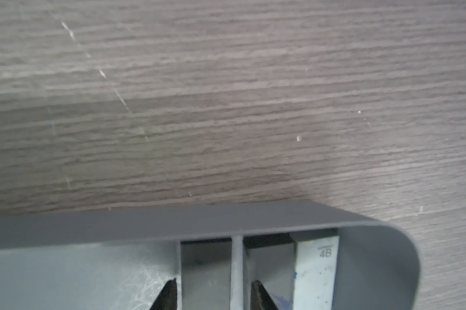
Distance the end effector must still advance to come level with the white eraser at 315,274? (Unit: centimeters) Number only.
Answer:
1.0
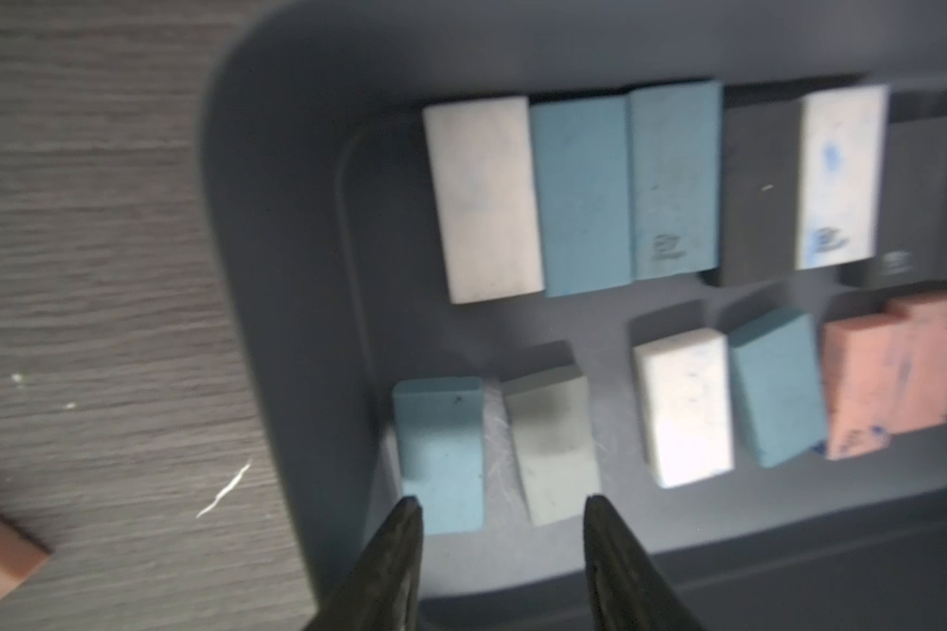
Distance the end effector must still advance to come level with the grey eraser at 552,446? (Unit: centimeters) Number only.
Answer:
2.1
